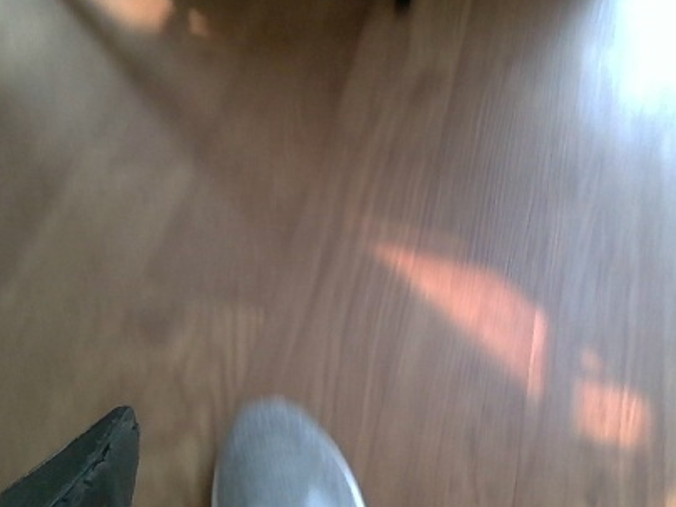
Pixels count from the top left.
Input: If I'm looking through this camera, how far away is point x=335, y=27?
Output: 0.735 meters.
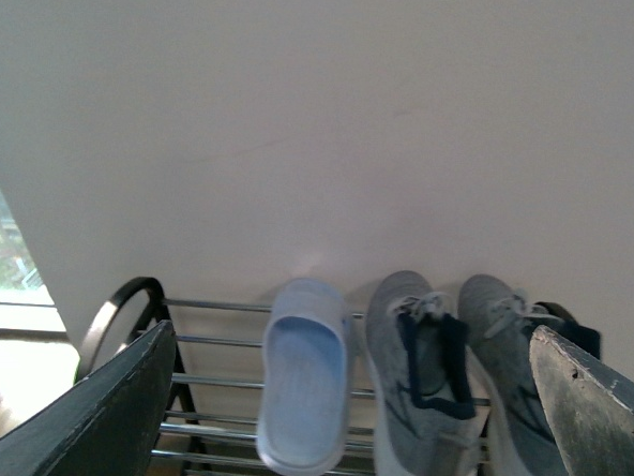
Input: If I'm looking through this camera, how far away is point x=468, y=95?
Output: 0.442 meters.
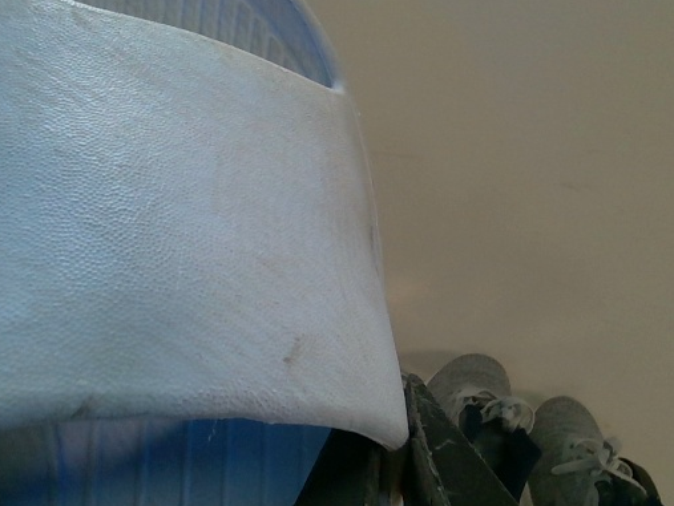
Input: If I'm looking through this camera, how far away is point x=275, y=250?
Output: 0.076 meters.
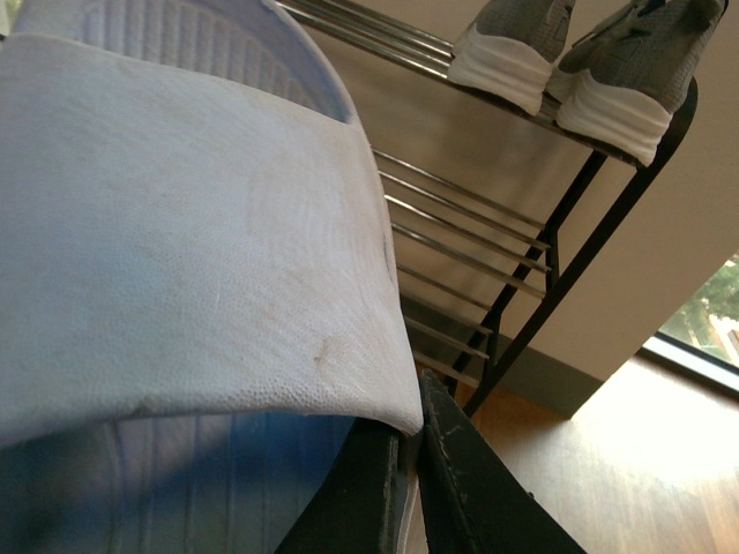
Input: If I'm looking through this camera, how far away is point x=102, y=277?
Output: 0.060 meters.
